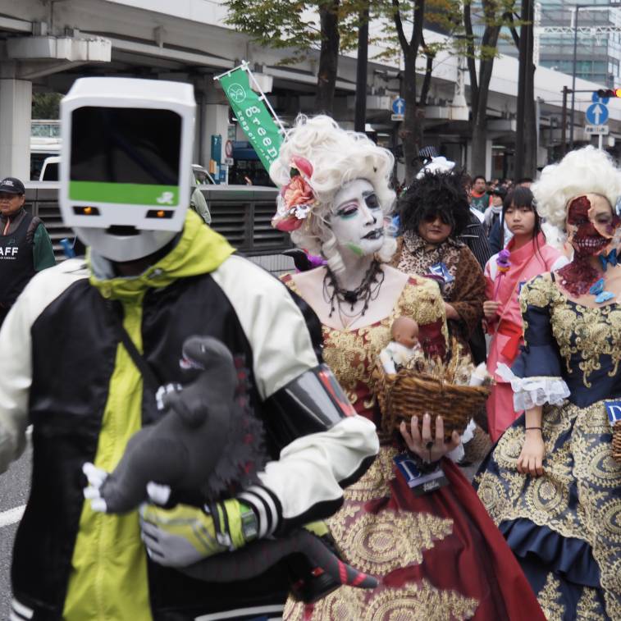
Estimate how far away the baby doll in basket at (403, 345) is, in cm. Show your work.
Endpoints: (412, 318), (388, 374)
Real size ≈ 18.1 cm
Apparent size = sqrt((412 - 388)^2 + (374 - 318)^2) = 61 px
Focal length ≈ 1290 px
Depth = focal length * real size / apparent size = 1290 * 18.1 / 61 = 382.8 cm
